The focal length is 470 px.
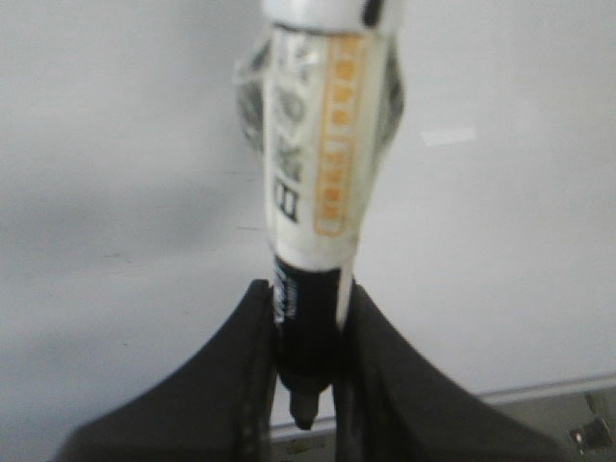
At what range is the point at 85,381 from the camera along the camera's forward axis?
0.246 m

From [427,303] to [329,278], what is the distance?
14.7 cm

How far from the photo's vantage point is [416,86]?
143mm

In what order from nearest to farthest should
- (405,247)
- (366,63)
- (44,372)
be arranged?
1. (366,63)
2. (405,247)
3. (44,372)

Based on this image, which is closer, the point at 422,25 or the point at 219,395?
the point at 219,395

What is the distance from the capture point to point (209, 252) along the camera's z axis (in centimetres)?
18.5

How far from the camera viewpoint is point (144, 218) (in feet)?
0.555

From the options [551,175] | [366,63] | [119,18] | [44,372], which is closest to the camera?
[366,63]

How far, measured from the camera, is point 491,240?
19.5 cm

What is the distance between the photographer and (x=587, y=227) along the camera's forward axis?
0.195 meters

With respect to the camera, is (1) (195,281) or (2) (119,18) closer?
(2) (119,18)

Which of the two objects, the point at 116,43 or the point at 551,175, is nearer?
the point at 116,43

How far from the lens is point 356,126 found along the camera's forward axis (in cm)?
7.5

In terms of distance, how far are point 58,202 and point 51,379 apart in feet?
0.421

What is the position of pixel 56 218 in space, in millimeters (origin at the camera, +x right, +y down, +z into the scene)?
(-88, 3, 165)

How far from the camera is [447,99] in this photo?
0.147 meters

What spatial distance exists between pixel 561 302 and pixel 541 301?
1.1 cm

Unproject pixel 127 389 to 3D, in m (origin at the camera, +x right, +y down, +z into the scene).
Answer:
(-0.098, 0.097, 0.257)

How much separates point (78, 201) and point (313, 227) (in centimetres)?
11.2

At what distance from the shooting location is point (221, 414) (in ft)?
0.214

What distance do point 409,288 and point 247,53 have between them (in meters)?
0.129

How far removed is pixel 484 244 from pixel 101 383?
20.3cm

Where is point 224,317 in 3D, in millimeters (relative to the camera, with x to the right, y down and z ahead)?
(-39, 49, 217)
